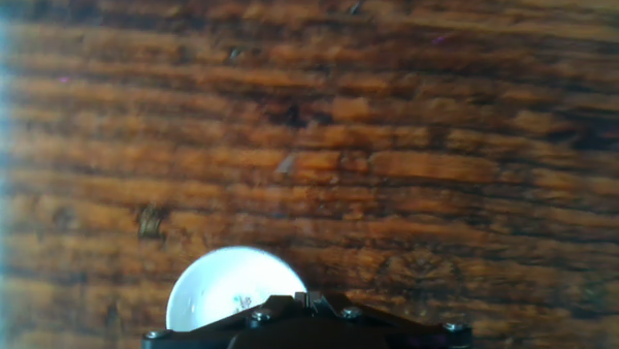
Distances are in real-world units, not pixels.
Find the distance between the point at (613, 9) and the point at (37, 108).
0.389 m.
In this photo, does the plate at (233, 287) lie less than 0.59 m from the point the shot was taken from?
Yes.
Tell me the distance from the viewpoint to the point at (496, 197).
0.323 m.
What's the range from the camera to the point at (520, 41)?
0.303 m.
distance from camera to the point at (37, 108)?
0.326 m.
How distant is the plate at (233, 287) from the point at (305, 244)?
0.061 m.
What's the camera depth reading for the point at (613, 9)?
0.296 m.
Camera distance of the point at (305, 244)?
0.334 m.
